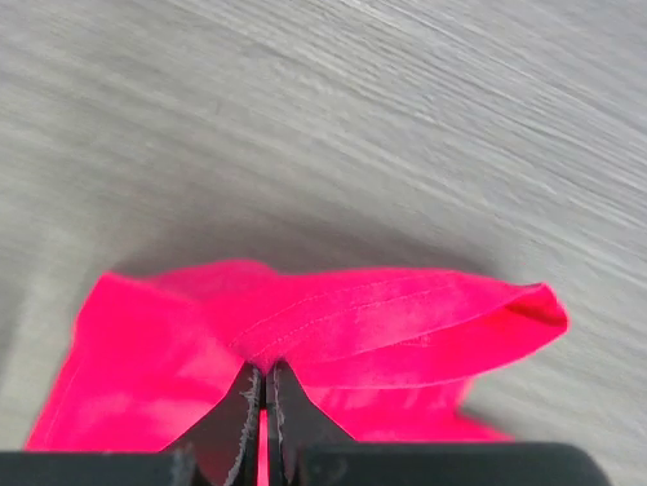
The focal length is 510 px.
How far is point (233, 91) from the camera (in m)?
0.232
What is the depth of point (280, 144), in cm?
24.1
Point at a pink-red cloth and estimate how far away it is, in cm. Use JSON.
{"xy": [181, 358], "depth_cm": 23.6}
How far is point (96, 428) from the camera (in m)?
0.240
